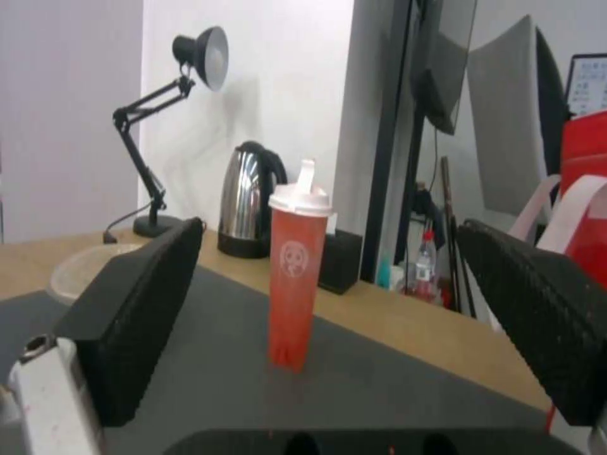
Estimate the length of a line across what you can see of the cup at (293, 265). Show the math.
True span: about 6.8 cm
Opposite edges: (270, 265), (319, 265)
Span in the image = 319 - 270 = 49 px
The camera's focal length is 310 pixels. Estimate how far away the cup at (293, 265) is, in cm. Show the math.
Depth = focal length * true span / span in the image = 310 * 6.8 / 49 = 43.0 cm
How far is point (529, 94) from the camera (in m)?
1.326
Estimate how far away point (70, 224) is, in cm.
111.5
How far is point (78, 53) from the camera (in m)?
1.035
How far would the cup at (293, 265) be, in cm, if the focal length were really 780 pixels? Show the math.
Depth = focal length * true span / span in the image = 780 * 6.8 / 49 = 108.2 cm
